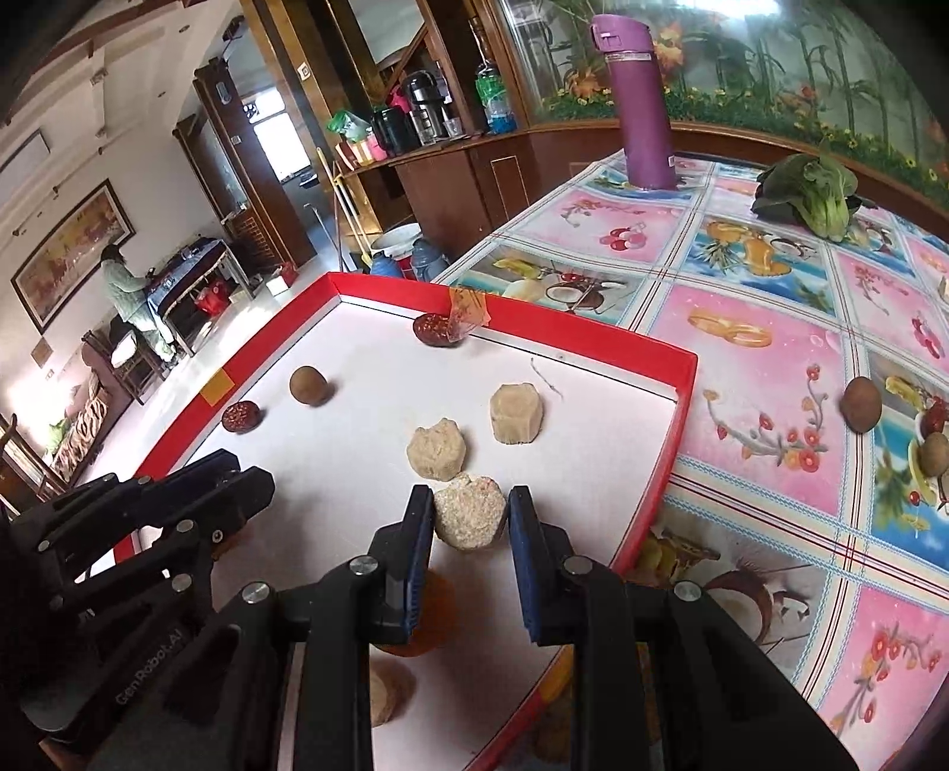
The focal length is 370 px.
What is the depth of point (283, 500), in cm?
16.0
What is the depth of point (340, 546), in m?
0.138
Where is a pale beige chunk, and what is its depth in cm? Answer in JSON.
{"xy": [515, 405], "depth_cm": 15.1}
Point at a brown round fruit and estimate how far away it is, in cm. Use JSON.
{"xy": [308, 386], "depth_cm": 18.8}
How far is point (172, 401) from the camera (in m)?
2.183
